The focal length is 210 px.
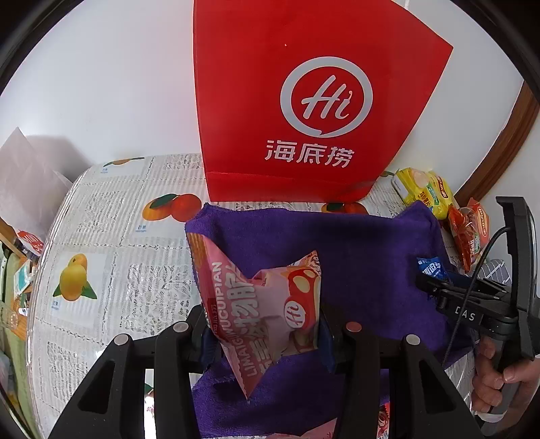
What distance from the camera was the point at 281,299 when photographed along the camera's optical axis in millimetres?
85

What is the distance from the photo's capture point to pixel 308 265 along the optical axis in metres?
0.106

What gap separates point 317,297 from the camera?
0.090 meters

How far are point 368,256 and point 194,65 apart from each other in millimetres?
270

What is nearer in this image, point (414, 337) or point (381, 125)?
point (414, 337)

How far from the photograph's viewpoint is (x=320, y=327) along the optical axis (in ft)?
0.276

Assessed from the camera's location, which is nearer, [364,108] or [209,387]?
[209,387]

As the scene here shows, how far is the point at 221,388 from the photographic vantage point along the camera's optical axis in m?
0.124

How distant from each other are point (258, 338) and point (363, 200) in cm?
29.2

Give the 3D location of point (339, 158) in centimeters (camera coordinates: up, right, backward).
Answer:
(8.3, 7.8, -20.5)

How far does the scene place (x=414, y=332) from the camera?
186 mm

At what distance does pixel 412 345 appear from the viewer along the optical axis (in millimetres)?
58

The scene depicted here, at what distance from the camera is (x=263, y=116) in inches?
6.28

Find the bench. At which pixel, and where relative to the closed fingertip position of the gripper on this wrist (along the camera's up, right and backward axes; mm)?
(111, 236), offset (32, -198, -80)

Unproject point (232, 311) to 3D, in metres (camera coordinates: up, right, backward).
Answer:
(-0.030, -0.014, -0.077)

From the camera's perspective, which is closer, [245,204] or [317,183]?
[317,183]

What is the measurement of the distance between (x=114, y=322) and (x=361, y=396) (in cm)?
22.3

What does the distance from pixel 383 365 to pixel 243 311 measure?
0.207ft
